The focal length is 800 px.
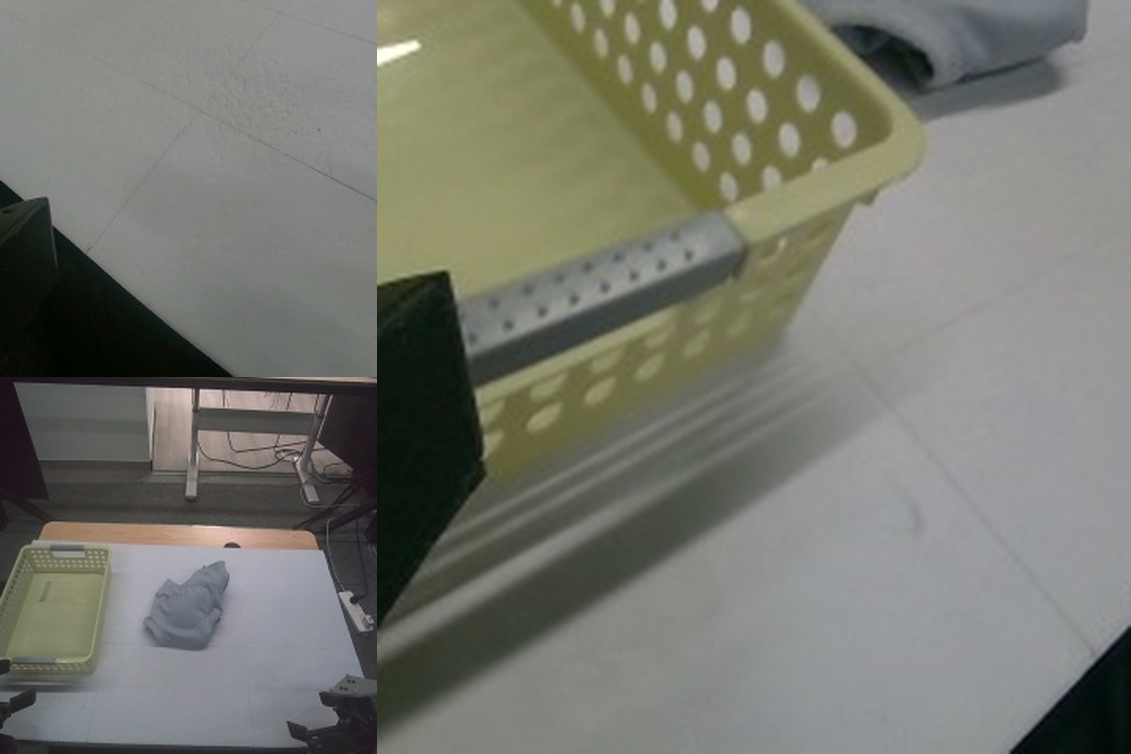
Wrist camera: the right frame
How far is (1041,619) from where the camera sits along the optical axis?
21.5 centimetres

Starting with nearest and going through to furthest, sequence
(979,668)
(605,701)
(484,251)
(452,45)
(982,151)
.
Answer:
(605,701) → (979,668) → (484,251) → (452,45) → (982,151)

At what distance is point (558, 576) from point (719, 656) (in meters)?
0.043

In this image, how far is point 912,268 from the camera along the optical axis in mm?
281

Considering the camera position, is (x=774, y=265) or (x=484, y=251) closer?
(x=774, y=265)

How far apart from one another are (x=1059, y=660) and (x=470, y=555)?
0.507ft

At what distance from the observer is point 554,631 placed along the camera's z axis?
185 millimetres

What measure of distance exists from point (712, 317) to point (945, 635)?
0.104 m

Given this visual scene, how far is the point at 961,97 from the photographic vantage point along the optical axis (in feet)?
1.163

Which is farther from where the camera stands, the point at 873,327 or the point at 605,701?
the point at 873,327

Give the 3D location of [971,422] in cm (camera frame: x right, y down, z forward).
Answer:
(6.9, 1.5, 24.8)

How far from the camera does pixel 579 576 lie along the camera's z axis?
0.634 ft

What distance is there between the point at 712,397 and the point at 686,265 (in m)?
0.089

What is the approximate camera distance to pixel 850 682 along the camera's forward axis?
0.635ft

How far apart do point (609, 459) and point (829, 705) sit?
8.3 cm

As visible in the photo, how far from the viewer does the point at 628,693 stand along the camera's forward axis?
0.181 meters

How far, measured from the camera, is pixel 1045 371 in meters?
0.269

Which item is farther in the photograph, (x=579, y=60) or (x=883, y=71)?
(x=883, y=71)

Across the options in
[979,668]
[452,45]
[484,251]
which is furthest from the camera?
[452,45]

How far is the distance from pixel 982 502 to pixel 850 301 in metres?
0.080

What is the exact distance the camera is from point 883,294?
0.889 ft

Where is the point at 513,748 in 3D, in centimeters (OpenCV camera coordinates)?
(-5.0, 7.8, 17.0)

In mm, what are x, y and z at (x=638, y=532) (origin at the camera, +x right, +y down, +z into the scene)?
(-29, 39, 203)
